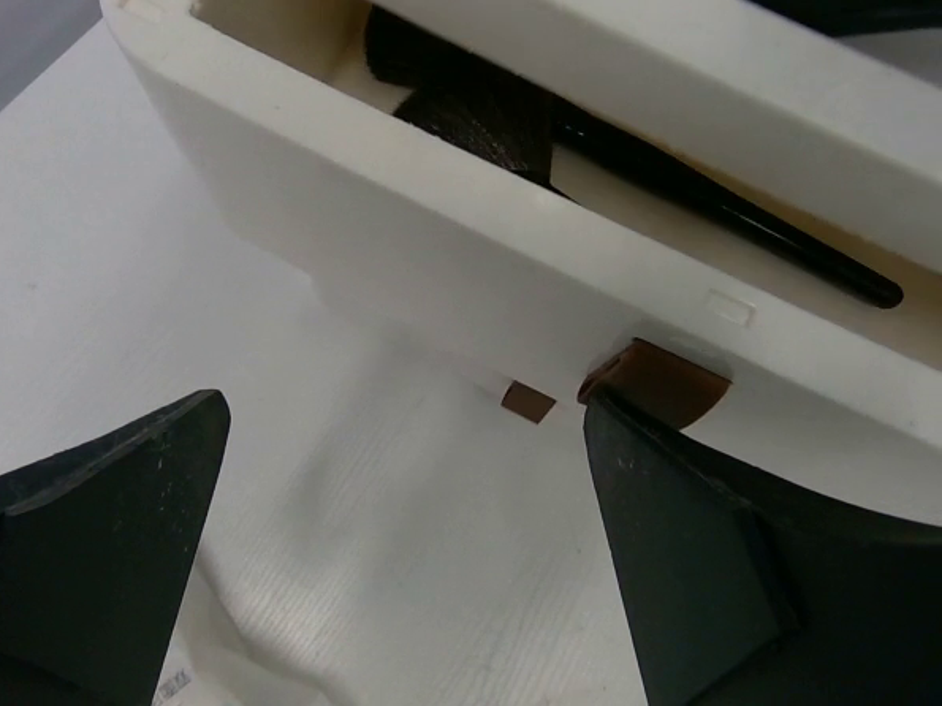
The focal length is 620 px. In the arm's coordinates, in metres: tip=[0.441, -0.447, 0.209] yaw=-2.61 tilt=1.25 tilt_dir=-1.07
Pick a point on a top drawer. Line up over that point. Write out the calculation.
Top drawer: pixel (406, 217)
Spot straight below the gripper: (385, 491)
Gap right in the image ≈ -0.003 m
Gap up in the image ≈ 0.022 m
Image right, in the arm's axes = (cos(yaw), sin(yaw)) = (cos(-2.61), sin(-2.61)) = (-0.862, -0.507)
Image up, in the arm's axes = (-sin(yaw), cos(yaw)) = (0.507, -0.862)
Move = gap right × image right + gap up × image up = -0.003 × (-0.862, -0.507) + 0.022 × (0.507, -0.862) = (0.014, -0.017) m
Goal = tip + move = (0.441, -0.447) + (0.014, -0.017) = (0.455, -0.464) m
Length of the move = √(0.014² + (-0.017)²) = 0.022 m
Already lined up (within 0.02 m)? 0.022 ≥ 0.02, so no
